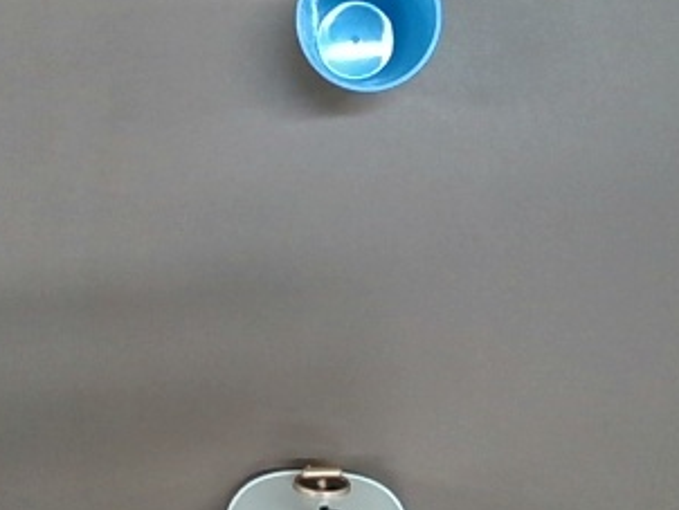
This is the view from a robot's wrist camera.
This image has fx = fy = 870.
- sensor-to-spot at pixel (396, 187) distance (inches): 24.6
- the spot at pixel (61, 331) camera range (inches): 24.6
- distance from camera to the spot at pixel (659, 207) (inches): 25.0
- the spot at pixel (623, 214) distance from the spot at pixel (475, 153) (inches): 4.5
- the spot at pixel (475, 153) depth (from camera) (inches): 24.6
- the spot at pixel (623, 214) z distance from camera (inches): 25.0
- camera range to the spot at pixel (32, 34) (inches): 23.6
